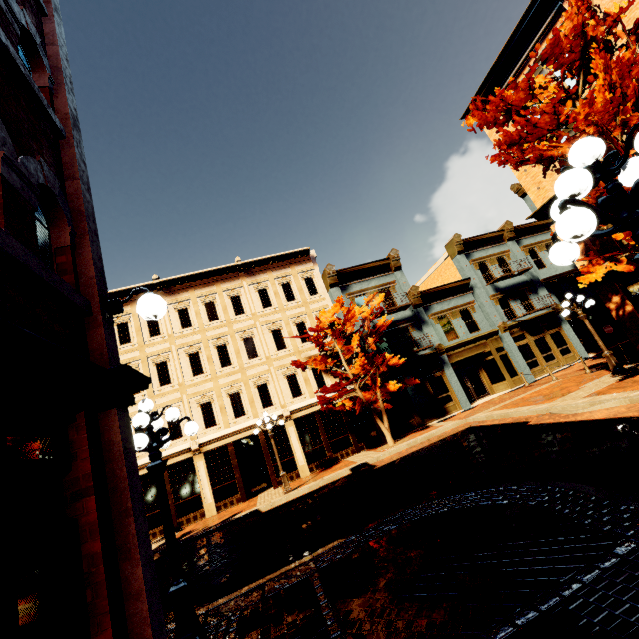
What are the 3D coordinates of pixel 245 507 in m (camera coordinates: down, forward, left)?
(8.76, 14.87, 3.46)

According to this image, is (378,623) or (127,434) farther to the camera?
(378,623)

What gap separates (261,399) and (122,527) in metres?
16.1

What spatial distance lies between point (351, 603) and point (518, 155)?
1268 centimetres

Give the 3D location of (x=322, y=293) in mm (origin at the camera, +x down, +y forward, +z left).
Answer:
(-1782, 21516, -235)

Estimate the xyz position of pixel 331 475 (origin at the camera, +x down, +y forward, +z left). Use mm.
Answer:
(7049, 14414, -563)

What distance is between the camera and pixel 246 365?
19.0 metres

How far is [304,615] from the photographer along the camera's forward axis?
445 centimetres

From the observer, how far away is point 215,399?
18.1 meters

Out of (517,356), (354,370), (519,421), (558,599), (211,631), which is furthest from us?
(517,356)

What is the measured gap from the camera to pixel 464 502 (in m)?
6.35

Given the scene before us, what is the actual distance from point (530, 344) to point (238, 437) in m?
20.2

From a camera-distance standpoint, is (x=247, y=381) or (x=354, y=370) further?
(x=247, y=381)

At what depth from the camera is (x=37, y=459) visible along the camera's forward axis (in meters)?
2.29

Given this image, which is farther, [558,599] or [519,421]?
[519,421]

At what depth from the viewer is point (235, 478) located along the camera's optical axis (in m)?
16.7

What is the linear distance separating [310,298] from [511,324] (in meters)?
14.0

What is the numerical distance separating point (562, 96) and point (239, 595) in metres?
14.9

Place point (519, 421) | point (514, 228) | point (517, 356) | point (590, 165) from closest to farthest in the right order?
point (590, 165)
point (519, 421)
point (517, 356)
point (514, 228)

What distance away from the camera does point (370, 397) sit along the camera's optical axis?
59.7 feet

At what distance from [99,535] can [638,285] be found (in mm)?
18446

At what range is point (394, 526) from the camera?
6473mm

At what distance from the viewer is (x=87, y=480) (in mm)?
2584
